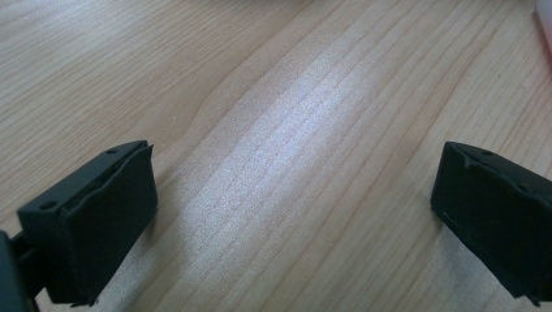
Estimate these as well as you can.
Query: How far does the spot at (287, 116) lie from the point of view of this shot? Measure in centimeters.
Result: roughly 11.0cm
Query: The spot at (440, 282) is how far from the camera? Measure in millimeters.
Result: roughly 88mm
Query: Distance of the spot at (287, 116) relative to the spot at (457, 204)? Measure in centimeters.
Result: roughly 6.3cm
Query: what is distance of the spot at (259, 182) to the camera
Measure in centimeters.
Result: roughly 10.0cm
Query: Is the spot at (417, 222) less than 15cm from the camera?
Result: yes
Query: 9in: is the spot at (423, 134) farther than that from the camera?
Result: no
